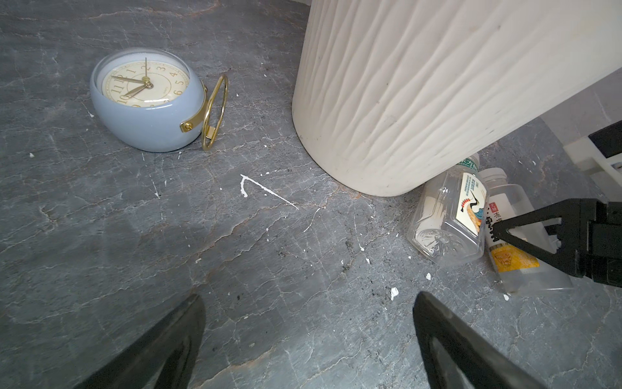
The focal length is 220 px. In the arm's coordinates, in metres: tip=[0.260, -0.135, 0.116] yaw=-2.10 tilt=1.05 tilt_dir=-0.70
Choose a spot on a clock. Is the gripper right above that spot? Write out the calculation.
Clock: at (152, 103)
Where the gripper would land: (272, 320)
Gap right in the picture ≈ -0.123 m
Gap up in the picture ≈ 0.148 m
Picture right, in the arm's axes = (cos(yaw), sin(yaw)) = (cos(-2.10), sin(-2.10)) = (-0.505, -0.863)
Picture up, in the arm's axes = (-sin(yaw), cos(yaw)) = (0.863, -0.505)
Move = gap right × picture right + gap up × picture up = -0.123 × (-0.505, -0.863) + 0.148 × (0.863, -0.505) = (0.190, 0.031) m
Goal = tip + move = (0.260, -0.135) + (0.190, 0.031) = (0.450, -0.104) m
Length of the move = √(0.190² + 0.031²) = 0.193 m
Lined up (within 0.02 m)? 0.193 ≥ 0.02, so no
